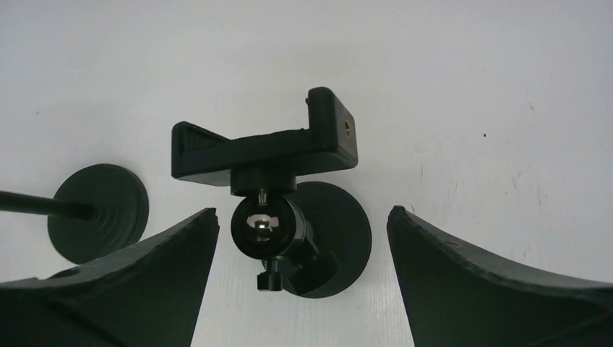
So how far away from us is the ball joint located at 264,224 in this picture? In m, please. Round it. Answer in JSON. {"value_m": 0.13}
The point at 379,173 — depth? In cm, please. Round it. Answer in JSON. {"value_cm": 33}
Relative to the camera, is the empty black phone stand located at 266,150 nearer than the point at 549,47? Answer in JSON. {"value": true}
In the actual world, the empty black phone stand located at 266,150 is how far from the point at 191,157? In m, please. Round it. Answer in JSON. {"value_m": 0.03}
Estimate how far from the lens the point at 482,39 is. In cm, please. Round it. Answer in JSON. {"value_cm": 35}
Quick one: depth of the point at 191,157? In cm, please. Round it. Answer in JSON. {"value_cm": 13}
